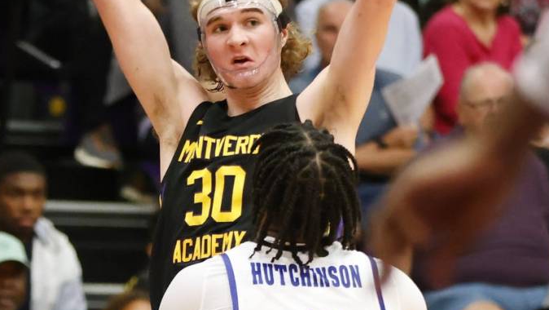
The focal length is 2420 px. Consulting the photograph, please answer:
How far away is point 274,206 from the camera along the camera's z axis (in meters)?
6.15

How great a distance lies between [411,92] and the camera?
1308 cm

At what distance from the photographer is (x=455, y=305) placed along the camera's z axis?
10963mm

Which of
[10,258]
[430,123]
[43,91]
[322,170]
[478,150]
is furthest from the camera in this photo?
[43,91]

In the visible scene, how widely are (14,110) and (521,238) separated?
6519 millimetres

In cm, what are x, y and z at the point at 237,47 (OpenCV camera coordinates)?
(-11, -32, 721)

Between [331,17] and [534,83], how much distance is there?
10.6m

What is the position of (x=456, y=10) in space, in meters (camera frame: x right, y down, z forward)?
(1.12, -0.89, 14.87)

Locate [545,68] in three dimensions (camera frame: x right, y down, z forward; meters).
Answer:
(0.29, -0.09, 2.56)

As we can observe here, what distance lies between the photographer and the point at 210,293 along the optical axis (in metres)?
6.05

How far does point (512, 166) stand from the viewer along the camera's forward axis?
2546 millimetres

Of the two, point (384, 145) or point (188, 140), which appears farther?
point (384, 145)

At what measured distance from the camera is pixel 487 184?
2552 mm

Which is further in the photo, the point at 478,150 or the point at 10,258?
the point at 10,258

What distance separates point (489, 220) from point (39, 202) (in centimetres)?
1005

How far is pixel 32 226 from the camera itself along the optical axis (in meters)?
12.5

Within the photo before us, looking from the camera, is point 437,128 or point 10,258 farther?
point 437,128

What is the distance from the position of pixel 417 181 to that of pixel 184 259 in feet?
14.8

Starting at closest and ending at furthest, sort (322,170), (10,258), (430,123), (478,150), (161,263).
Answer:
1. (478,150)
2. (322,170)
3. (161,263)
4. (10,258)
5. (430,123)

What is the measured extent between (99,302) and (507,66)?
2.87 m

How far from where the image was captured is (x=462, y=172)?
8.31ft

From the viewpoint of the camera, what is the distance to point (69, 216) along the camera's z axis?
15516 millimetres

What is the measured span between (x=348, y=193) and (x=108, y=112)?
30.5ft
